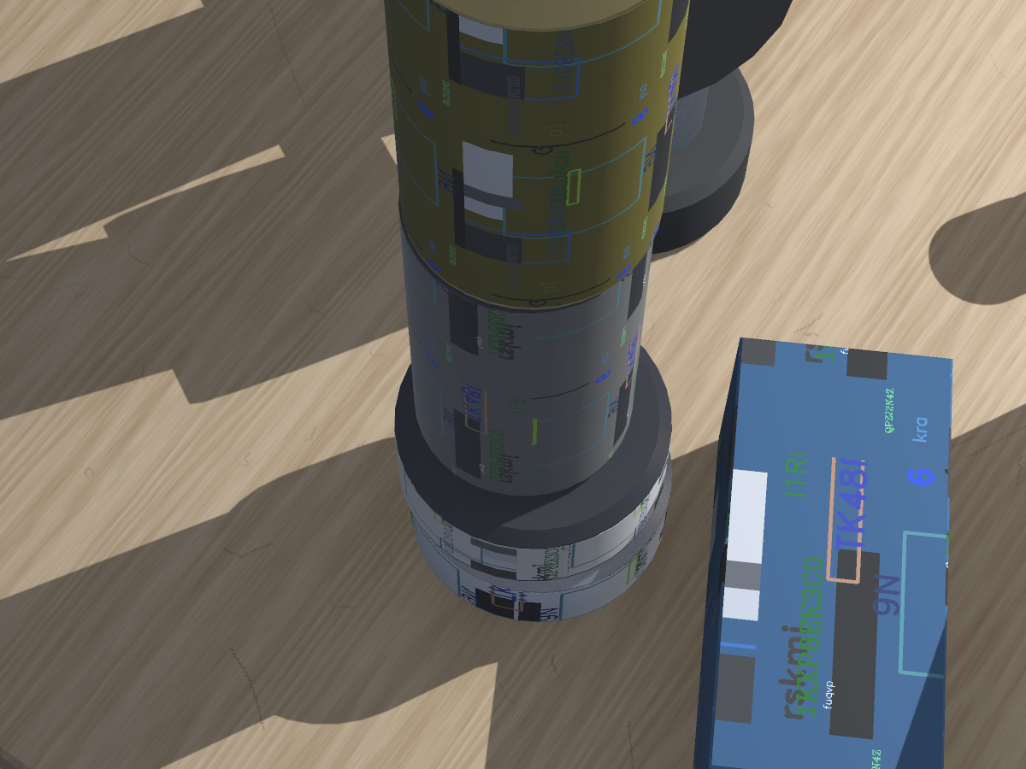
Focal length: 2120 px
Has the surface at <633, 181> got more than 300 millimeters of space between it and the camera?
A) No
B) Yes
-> B
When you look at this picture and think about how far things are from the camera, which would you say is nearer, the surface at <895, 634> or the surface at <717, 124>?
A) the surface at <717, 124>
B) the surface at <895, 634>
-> B
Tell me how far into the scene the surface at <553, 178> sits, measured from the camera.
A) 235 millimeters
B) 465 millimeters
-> B
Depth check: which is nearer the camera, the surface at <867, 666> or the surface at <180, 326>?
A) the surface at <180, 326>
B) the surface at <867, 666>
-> B
